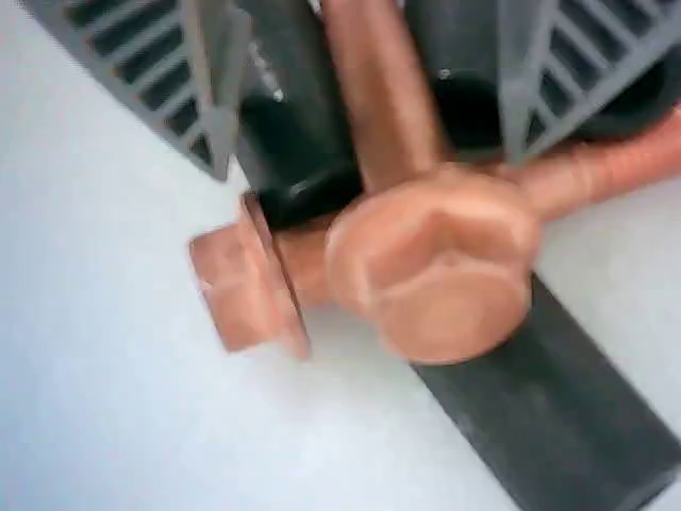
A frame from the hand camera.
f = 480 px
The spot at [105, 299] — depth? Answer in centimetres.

14.4 cm

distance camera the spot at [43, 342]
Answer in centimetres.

15.1 cm

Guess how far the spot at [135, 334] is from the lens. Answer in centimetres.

15.0 cm

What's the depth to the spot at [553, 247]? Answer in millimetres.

134 mm

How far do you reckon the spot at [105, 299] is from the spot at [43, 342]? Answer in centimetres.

2.8 cm

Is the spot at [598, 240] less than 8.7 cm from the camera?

no

